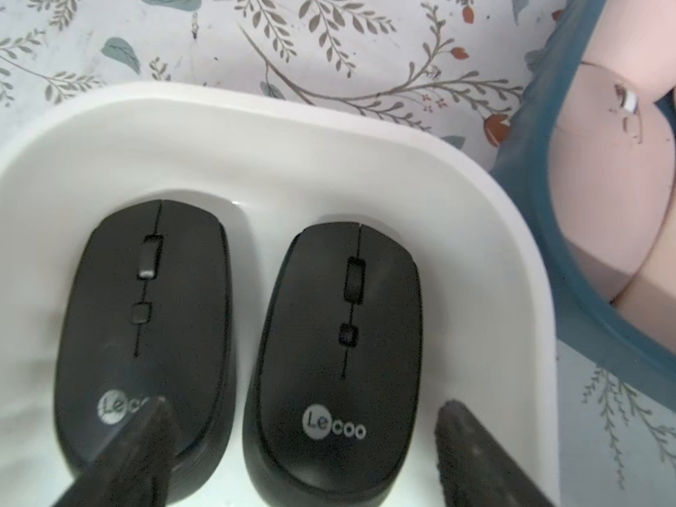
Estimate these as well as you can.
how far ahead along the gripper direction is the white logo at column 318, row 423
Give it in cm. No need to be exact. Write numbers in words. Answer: three centimetres
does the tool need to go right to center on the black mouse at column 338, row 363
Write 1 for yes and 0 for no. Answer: 1
